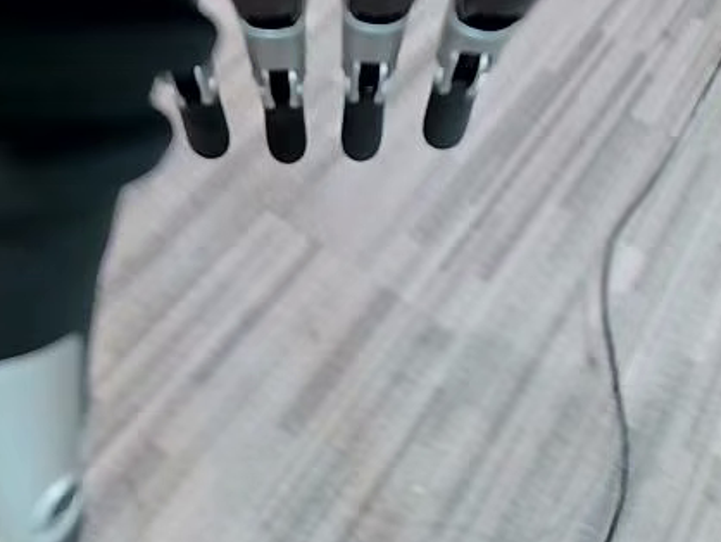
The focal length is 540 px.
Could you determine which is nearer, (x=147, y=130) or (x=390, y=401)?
(x=147, y=130)

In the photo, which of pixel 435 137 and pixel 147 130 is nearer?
pixel 147 130

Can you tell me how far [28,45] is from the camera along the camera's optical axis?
0.058 m

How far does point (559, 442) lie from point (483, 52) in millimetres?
595

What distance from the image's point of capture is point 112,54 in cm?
6.3

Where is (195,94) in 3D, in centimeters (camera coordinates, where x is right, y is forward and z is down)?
(-5.4, 17.4, -5.8)

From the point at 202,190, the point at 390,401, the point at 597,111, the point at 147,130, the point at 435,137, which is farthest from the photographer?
the point at 597,111

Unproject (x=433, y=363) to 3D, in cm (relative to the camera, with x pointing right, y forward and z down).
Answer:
(8.5, 64.4, 10.7)

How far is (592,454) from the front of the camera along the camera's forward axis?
2.052ft

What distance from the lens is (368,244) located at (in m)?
0.696

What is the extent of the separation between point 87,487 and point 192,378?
0.144 m

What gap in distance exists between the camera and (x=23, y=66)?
5.8cm

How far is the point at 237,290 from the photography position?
0.652 metres

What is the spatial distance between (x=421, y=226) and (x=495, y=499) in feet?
1.072

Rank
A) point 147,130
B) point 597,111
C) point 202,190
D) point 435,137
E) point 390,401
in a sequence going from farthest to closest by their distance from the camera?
1. point 597,111
2. point 202,190
3. point 390,401
4. point 435,137
5. point 147,130

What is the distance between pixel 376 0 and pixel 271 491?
55.1 cm

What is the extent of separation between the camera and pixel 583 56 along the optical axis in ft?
2.841

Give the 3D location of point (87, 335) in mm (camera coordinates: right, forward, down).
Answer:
(-56, 110, 13)

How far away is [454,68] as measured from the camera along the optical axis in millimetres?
128

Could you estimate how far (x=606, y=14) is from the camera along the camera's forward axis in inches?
35.68

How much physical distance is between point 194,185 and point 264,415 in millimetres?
311

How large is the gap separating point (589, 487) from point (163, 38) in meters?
0.661

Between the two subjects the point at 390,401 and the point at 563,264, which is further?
the point at 563,264
